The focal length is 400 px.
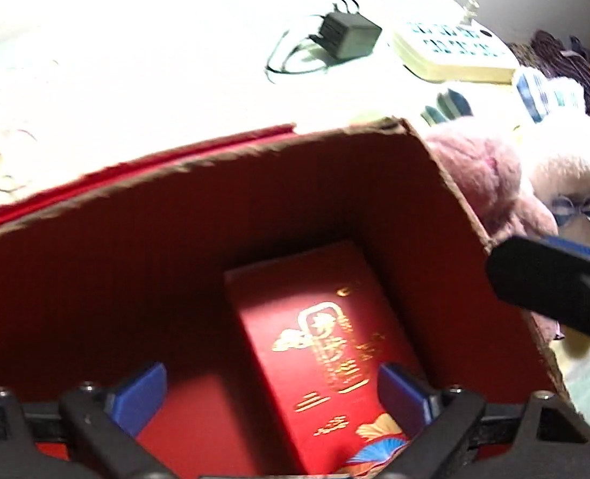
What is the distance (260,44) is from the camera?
415 millimetres

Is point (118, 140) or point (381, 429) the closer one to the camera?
point (381, 429)

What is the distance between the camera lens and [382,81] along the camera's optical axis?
0.412 meters

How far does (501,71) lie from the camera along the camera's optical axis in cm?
43.0

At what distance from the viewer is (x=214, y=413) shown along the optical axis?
0.219 metres

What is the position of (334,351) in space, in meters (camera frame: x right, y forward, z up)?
(0.021, 0.205, -0.059)

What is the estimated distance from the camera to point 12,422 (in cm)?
6.6

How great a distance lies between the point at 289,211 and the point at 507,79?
1.343 feet

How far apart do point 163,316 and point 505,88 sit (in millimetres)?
465

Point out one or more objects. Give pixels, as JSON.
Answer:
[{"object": "open red cardboard box", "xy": [50, 257]}]

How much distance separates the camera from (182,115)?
34.0 centimetres

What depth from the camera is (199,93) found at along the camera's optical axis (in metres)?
0.358

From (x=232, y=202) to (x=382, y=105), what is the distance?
0.874ft

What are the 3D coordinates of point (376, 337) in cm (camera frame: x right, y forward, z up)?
(4.5, 21.4, -5.3)

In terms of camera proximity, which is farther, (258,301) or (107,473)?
(258,301)

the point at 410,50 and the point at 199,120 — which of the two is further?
the point at 410,50

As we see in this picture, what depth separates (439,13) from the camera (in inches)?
21.57

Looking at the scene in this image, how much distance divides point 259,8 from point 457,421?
0.516 m
